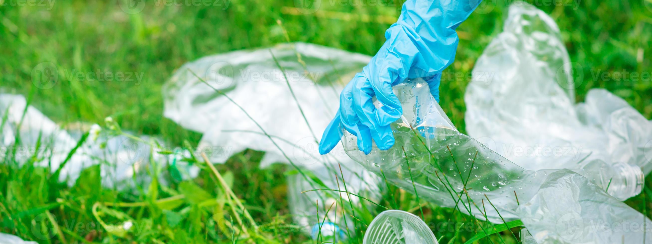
Could you tell me the width of the crushed clear plastic bottle located at 329,200? Write numbers in words.
three inches
To pick up the crumpled plastic bag located at 276,120, how wide is it across? Write numbers in words.
nine inches
I'm trying to tell which is farther from the camera, the crumpled plastic bag located at 276,120 or the clear plastic bottle located at 465,162.
the crumpled plastic bag
Give the true size of the clear plastic bottle located at 465,162 along its longest axis. Write numbers in words.
eleven inches
depth from camera for the crushed clear plastic bottle located at 329,200
Write numbers in words.
twenty-four inches
The clear plastic bottle located at 465,162 from the crumpled plastic bag located at 276,120, distance? Write numbers in words.
twelve inches
